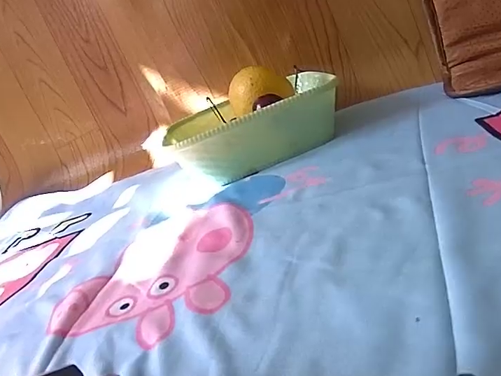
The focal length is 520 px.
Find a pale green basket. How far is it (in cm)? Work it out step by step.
Location: (288, 128)
Endpoints: (178, 161), (335, 100)
Size in the image = sqrt((335 - 178)**2 + (161 - 100)**2) = 168 px
True size ~ 15.1 cm
Distance = focal length * true size / size in the image = 520 * 15.1 / 168 = 46.7 cm
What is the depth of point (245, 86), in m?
0.47
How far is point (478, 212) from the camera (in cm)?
26.5
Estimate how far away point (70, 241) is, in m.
0.51
